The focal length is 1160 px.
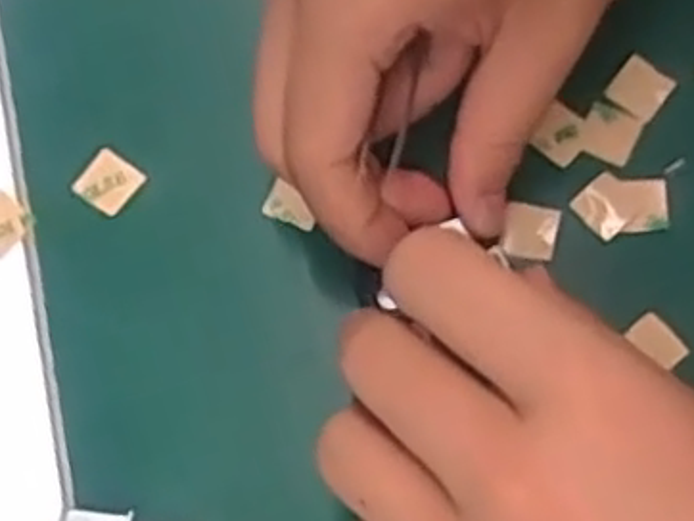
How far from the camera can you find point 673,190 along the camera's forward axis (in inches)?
12.61

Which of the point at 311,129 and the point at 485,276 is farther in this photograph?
the point at 311,129

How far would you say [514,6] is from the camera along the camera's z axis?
0.277 m

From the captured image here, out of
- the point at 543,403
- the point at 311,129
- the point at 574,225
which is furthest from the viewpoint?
the point at 574,225

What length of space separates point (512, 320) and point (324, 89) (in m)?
0.073

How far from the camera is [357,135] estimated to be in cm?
27.7

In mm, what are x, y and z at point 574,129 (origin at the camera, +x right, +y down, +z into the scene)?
(64, -37, 329)

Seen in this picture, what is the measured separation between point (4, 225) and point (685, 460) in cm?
20.0

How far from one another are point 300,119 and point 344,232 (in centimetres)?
3.1

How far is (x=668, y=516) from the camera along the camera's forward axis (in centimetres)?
22.3

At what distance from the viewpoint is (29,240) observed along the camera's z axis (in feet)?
1.091

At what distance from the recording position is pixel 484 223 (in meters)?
0.306

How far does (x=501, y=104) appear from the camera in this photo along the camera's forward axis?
0.953ft

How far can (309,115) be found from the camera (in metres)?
0.275

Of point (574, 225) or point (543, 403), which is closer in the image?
point (543, 403)

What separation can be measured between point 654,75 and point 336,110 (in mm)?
110

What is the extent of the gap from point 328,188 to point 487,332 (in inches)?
2.65

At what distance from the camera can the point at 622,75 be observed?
0.334m

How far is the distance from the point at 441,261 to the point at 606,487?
0.189ft

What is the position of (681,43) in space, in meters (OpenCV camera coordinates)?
(0.096, -0.062, 0.336)

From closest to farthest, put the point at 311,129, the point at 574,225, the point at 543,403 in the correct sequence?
the point at 543,403 → the point at 311,129 → the point at 574,225

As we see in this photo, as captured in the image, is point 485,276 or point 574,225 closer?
point 485,276

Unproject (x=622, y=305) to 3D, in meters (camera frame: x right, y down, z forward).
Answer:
(0.074, 0.012, 0.311)
